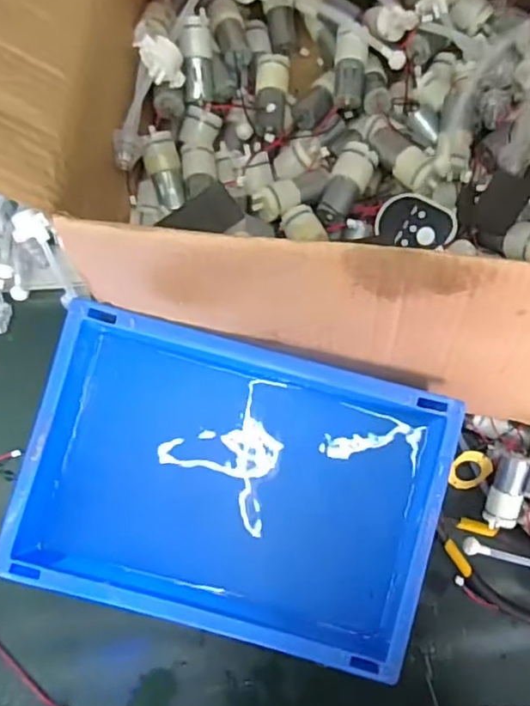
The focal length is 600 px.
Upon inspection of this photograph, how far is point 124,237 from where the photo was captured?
391 mm

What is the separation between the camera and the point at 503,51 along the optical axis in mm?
479

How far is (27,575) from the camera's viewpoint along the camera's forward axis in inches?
17.86

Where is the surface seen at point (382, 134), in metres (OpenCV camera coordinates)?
(0.096, -0.167, 0.488)

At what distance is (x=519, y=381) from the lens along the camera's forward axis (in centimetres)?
44.0

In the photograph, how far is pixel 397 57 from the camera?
1.699 ft

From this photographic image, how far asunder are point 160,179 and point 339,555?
341 millimetres

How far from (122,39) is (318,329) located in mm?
266

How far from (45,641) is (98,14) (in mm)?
499

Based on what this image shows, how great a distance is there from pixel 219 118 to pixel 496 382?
0.31 meters

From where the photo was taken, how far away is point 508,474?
48.3 centimetres

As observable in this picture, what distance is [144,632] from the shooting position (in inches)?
20.19

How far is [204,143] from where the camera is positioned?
514 millimetres

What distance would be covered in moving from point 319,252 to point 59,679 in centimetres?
43.1

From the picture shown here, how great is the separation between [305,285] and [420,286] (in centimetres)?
7.3

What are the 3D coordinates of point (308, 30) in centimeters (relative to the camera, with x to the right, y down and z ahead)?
(4.4, -28.4, 57.1)

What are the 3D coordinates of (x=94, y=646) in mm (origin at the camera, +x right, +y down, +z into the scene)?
(-148, 263, 518)

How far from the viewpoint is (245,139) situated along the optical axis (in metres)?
0.53
